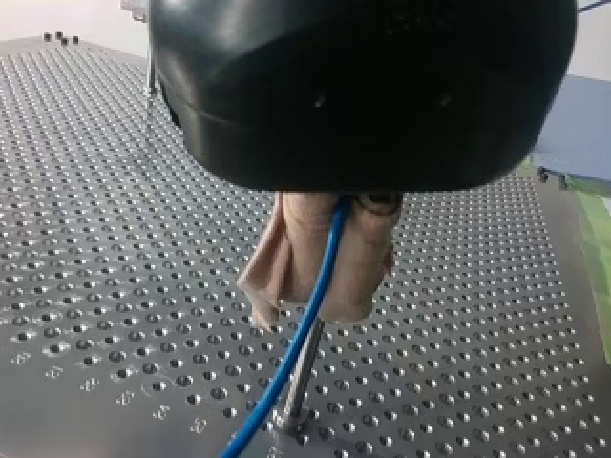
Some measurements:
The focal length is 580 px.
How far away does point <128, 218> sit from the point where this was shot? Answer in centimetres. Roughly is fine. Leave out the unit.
45

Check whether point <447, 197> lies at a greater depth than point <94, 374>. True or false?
True

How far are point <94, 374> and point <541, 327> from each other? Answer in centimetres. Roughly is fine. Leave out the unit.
32

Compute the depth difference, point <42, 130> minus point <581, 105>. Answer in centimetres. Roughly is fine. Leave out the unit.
-50

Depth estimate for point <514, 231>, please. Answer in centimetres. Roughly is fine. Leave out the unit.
60

